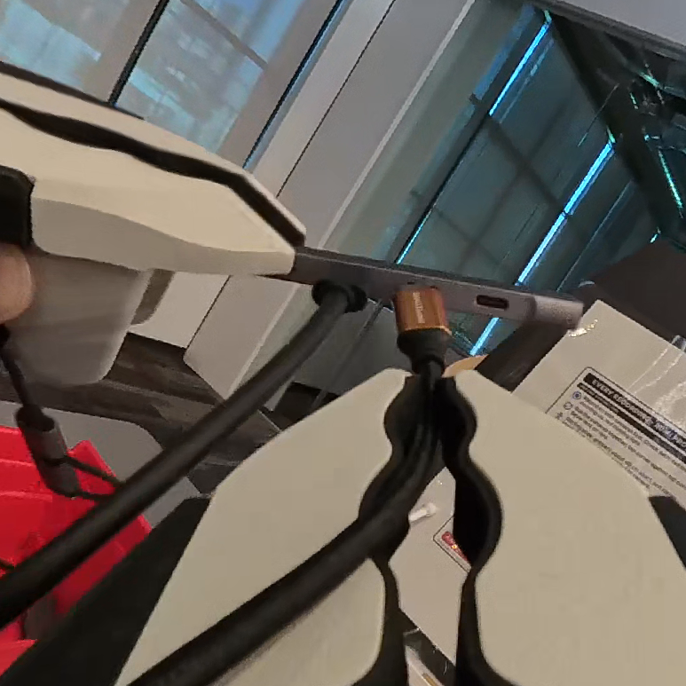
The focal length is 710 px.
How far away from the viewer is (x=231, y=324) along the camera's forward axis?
12.534 feet

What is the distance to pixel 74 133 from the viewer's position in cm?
20.0

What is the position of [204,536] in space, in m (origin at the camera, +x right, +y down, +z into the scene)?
(-0.017, 0.025, 0.090)

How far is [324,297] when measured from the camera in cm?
18.1

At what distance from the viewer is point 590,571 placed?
0.078 meters

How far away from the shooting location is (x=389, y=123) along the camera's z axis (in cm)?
353.5

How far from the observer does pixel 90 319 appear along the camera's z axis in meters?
0.181

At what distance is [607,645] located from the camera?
0.068 m

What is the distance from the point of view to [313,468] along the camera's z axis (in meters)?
0.101

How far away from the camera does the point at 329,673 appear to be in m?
0.069
